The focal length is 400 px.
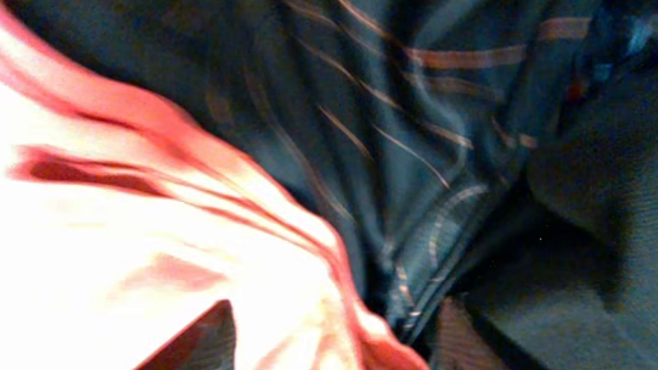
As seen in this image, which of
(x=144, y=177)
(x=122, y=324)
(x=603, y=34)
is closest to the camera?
(x=603, y=34)

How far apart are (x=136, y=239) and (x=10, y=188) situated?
41 mm

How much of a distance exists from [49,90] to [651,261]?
160 mm

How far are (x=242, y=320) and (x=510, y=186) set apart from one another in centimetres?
10.8

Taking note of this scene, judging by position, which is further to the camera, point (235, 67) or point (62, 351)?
point (62, 351)

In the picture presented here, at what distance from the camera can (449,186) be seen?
0.409 ft

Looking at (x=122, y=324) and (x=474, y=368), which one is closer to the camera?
(x=474, y=368)

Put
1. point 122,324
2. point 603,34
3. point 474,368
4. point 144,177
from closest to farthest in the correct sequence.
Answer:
point 474,368 < point 603,34 < point 144,177 < point 122,324

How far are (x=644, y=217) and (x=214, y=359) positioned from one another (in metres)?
0.09

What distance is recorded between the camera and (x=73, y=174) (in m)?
0.13

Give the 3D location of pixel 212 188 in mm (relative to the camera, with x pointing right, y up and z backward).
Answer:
(-39, -1, -132)

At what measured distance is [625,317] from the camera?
0.280 ft

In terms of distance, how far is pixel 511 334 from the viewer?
4.61 inches

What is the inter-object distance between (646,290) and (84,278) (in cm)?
16.6

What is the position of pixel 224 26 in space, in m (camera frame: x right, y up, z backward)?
(-0.031, 0.047, -0.117)

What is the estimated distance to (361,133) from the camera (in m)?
0.12

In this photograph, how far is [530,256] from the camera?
0.377ft

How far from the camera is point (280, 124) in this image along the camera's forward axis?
0.13m

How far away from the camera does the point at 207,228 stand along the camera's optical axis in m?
0.13

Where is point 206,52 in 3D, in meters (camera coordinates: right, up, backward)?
(-0.037, 0.040, -0.119)

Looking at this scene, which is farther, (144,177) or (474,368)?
(144,177)

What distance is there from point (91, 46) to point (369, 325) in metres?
0.12

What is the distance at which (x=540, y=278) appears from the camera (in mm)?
110
